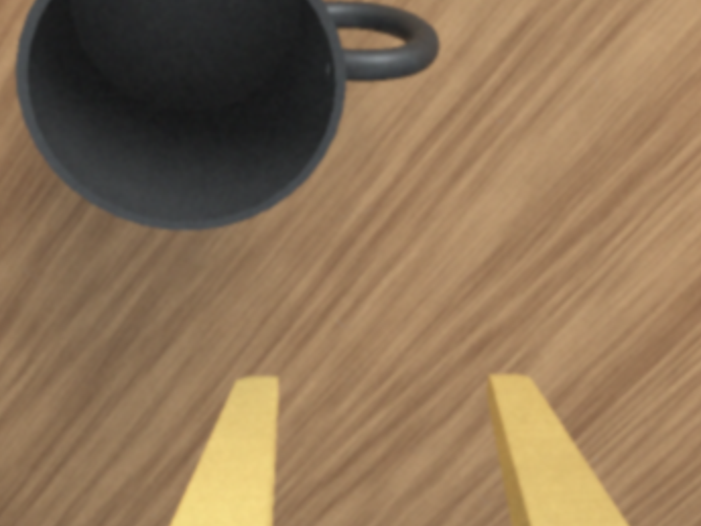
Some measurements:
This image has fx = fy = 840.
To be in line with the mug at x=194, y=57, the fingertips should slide 5.8cm to the left.
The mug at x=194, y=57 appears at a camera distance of 31.7cm.
